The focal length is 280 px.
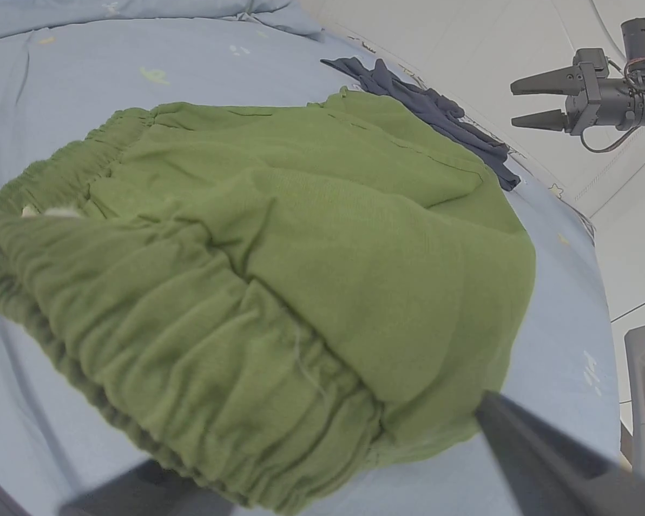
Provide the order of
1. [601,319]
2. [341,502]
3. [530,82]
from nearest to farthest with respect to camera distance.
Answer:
[341,502] → [530,82] → [601,319]

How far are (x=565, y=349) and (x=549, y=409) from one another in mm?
89

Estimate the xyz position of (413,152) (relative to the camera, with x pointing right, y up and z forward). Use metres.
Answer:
(0.106, 0.128, 0.314)

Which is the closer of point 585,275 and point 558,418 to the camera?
point 558,418

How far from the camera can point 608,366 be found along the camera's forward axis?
207 millimetres

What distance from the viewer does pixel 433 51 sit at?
76.8cm

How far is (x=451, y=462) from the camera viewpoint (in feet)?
0.352

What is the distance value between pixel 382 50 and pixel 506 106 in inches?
20.53

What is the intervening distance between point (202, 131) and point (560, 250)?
523 mm

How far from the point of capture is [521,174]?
58.4 cm

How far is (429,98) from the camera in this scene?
0.554m

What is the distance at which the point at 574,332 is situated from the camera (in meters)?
0.224

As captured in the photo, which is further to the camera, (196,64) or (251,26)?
(251,26)

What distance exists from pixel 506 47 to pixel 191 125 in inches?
35.67

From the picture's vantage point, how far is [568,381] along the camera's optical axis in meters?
0.170

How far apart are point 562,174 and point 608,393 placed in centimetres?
71.3

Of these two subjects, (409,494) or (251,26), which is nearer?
(409,494)

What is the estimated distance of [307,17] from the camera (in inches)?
26.13

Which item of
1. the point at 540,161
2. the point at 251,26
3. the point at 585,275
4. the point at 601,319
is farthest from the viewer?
the point at 540,161

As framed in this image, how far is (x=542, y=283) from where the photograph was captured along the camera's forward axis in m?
0.259

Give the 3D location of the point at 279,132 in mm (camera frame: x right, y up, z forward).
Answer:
(-41, 112, 241)

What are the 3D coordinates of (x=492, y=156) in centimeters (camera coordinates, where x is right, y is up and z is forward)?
(30.1, 18.8, 43.2)

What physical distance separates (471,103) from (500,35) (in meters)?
0.237
